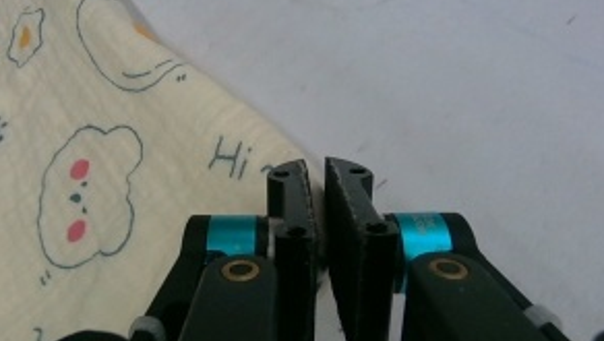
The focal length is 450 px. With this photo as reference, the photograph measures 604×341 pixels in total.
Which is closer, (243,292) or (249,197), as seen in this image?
(243,292)

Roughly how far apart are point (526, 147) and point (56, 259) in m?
0.16

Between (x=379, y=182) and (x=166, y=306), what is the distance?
90 millimetres

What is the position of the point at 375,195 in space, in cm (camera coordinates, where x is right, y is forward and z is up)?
(2.3, 14.3, -0.8)

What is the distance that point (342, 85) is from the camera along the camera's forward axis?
0.17 meters

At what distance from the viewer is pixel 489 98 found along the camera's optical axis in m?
0.15

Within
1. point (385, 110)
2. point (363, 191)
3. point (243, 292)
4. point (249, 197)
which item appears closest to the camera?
point (243, 292)

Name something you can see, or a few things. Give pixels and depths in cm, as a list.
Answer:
- cloth (36, 141): 18.4 cm

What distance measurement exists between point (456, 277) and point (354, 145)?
88 millimetres

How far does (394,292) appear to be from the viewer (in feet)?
0.26

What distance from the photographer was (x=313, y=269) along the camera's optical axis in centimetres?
7.6

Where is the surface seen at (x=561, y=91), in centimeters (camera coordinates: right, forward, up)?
(8.1, 14.8, 2.5)

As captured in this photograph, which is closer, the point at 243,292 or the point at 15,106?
the point at 243,292

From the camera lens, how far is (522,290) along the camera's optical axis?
12.2 cm

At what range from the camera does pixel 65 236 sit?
0.520 feet

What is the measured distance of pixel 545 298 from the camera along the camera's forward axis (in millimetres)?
120

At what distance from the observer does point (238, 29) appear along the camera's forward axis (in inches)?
7.51

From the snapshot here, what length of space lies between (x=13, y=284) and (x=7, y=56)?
0.398 feet
